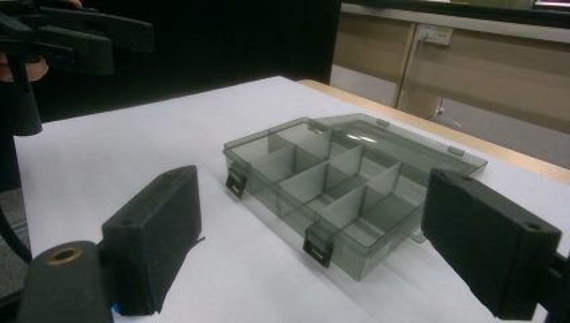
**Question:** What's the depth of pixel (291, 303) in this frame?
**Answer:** ~21.1cm

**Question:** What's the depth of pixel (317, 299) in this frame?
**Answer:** ~21.4cm

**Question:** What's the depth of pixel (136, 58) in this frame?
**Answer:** ~79.3cm

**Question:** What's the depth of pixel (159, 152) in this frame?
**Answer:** ~38.6cm

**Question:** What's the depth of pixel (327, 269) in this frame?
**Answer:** ~23.6cm

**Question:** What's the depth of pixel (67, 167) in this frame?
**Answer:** ~34.7cm

